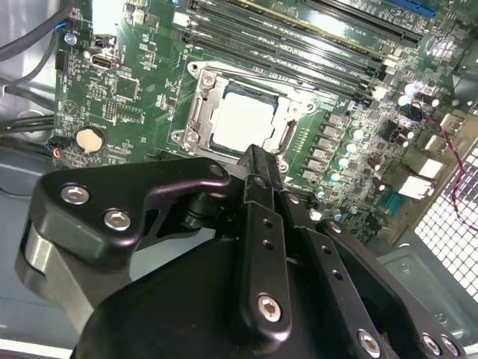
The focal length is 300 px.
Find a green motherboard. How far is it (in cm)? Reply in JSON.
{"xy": [329, 84], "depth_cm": 22.8}
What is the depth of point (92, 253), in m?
0.07
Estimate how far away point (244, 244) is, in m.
0.08
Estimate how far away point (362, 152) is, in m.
0.26
